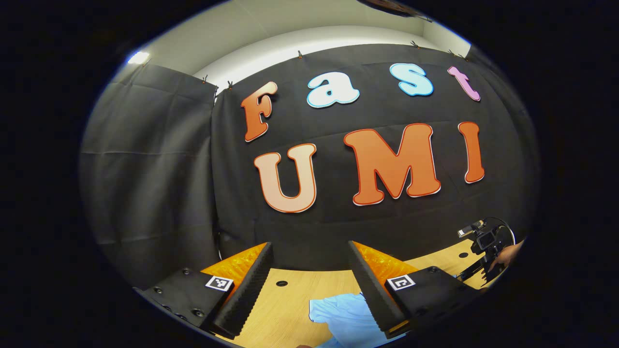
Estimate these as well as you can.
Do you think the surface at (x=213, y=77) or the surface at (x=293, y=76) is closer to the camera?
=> The surface at (x=293, y=76)
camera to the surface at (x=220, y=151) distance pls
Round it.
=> 84 cm
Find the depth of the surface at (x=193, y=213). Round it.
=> 71 cm
